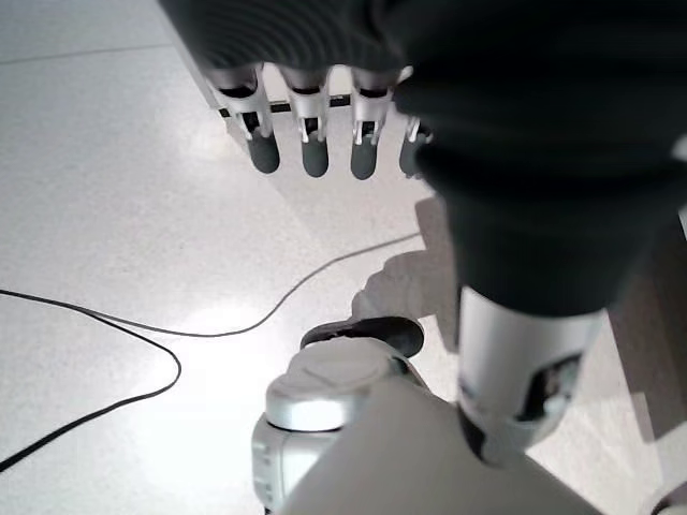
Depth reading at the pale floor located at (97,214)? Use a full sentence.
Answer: Looking through the camera, the pale floor located at (97,214) is about 51.9 cm away.
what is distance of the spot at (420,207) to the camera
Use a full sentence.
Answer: The picture puts the spot at (420,207) at a depth of 53.1 cm.
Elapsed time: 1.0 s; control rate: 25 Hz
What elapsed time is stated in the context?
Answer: The stated elapsed time is 1.0 s.
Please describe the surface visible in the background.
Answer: It is a pale, smooth surface that reflects a bright patch of light.
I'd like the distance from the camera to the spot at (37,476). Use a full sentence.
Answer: In this image, the depth of the spot at (37,476) is roughly 46.2 cm.
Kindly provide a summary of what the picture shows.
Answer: The picture shows a close view of a robotic hand with dark-tipped fingers and a large, blurred digit, above a pale surface with a dark cable and a white and grey object.
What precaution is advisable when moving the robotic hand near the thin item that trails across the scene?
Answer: The hand should be kept clear of the cable so that the fingers do not snag or pull it.
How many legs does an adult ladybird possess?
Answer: Six legs
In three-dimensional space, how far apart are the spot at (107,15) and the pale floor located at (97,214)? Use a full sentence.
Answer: Measured in 3D, the distance from the spot at (107,15) to the pale floor located at (97,214) is 35.8 cm.
